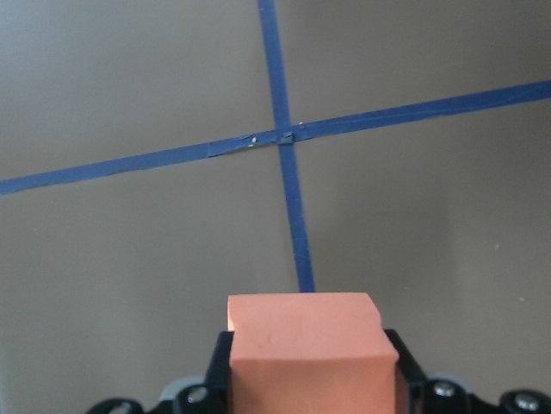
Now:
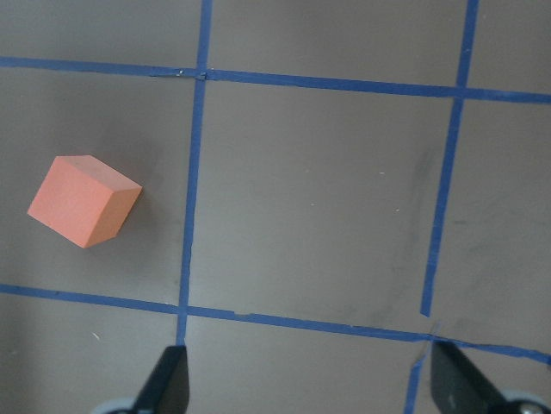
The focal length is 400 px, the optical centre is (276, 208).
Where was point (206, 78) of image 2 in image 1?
[294, 139]
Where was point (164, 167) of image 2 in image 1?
[257, 289]
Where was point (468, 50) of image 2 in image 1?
out of view
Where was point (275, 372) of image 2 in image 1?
out of view
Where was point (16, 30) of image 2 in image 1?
[13, 141]
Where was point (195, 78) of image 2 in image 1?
[278, 144]
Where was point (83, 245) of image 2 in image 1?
out of view
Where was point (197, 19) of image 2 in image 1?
[262, 57]
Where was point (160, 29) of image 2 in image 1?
[210, 87]
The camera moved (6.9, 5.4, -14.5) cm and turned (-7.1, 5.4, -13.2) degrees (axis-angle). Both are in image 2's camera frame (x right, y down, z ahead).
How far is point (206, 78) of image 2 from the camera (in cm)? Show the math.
Same point in image 1: (294, 139)
Lens distortion: small
Corrected for the turn = (294, 139) rotated by (7.1, -5.4, 13.2) degrees = (278, 89)
Parallax in x = 278 - 206 = 72 px
Pixels from centre = 278 - 276 = 2 px
Depth = (focal length · move right - pixels from centre · move ahead) / parallax = (400 · 6.9 - 2 · (-14.5)) / 72 = (2760 - (-29)) / 72 = 2789 / 72 = 38.7 cm
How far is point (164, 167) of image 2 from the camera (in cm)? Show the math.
Same point in image 1: (257, 289)
Lens distortion: small
Corrected for the turn = (257, 289) rotated by (7.1, -5.4, 13.2) degrees = (208, 229)
Parallax in y = 229 - 167 = 62 px
Pixels from centre = 229 - 208 = 21 px
Depth = (focal length · move down - pixels from centre · move ahead) / parallax = (400 · 5.4 - 21 · (-14.5)) / 62 = (2160 - (-304.5)) / 62 = 2464.5 / 62 = 39.8 cm
